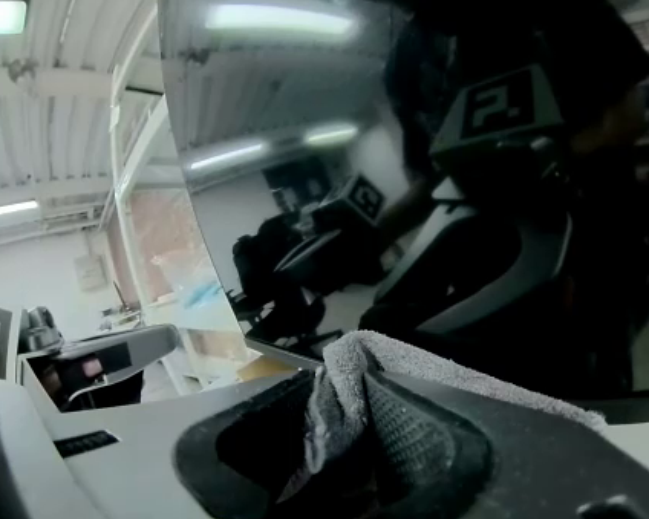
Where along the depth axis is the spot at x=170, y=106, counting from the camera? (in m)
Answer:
0.201 m.
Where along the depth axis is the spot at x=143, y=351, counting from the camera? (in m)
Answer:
0.158 m.
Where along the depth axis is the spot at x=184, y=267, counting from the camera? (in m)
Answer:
0.442 m.
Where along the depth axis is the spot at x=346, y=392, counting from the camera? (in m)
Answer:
0.091 m.
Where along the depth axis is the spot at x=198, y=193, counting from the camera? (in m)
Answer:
0.215 m.
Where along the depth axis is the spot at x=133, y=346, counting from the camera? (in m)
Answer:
0.152 m.
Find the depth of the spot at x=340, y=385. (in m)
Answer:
0.093 m.
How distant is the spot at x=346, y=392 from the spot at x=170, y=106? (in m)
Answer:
0.308 m.
